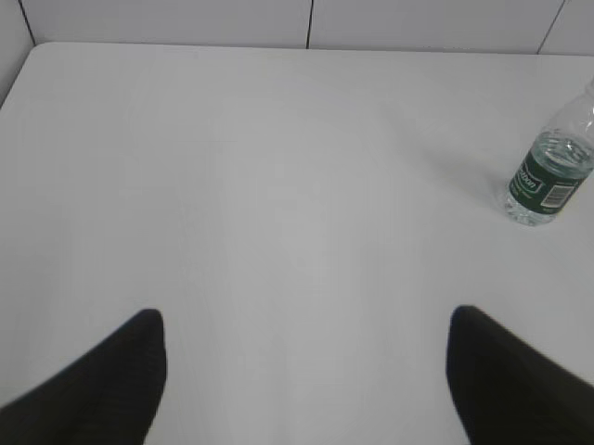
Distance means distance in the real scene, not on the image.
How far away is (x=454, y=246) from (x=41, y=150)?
45.7cm

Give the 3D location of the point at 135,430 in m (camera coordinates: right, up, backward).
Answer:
(-0.035, -0.049, -0.101)

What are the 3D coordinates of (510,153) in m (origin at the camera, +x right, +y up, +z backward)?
(0.271, 0.068, -0.587)

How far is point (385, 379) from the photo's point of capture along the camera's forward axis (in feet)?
1.220

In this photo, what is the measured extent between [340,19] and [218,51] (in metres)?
0.191

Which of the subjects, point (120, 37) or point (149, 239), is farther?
point (120, 37)

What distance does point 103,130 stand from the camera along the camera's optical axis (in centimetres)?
53.9

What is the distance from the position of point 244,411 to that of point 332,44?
567mm

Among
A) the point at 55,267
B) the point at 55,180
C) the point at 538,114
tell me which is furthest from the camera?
the point at 538,114

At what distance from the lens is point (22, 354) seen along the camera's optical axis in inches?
14.07

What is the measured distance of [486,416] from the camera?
100mm

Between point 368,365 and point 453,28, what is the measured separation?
0.594m

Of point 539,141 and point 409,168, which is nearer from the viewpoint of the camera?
point 539,141

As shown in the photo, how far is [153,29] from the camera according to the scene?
66.1cm

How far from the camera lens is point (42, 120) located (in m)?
0.539

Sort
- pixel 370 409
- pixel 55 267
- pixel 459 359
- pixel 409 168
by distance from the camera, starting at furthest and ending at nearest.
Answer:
pixel 409 168, pixel 55 267, pixel 370 409, pixel 459 359

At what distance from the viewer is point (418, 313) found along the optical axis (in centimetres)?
41.6

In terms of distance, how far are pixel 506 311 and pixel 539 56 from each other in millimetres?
528

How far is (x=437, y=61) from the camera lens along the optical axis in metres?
0.722

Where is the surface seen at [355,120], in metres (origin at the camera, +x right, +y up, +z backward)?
(0.077, 0.115, -0.603)

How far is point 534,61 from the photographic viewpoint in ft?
2.454

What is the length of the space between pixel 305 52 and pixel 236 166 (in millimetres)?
277

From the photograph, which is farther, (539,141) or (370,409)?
(539,141)
